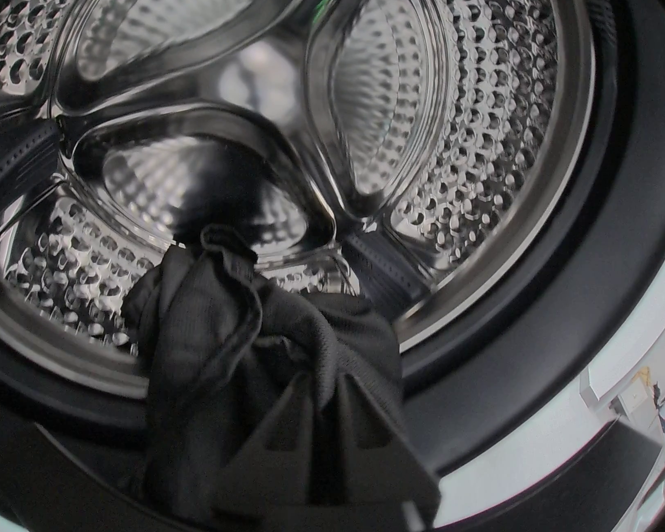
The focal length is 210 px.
1. Less than 15 in between the lens and pixel column 422, row 116?
Yes.
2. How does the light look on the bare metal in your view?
Bright, shiny reflections
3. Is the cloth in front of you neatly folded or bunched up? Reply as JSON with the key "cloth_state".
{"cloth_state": "bunched up"}
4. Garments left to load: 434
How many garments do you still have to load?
I still have 434 garments to load.
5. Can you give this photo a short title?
Dark cloth at a washer drum
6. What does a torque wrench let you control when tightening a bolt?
The amount of torque applied
7. Could you estimate how far the perforated steel drum at column 436, row 149 is from the camera?
Around 10 in.
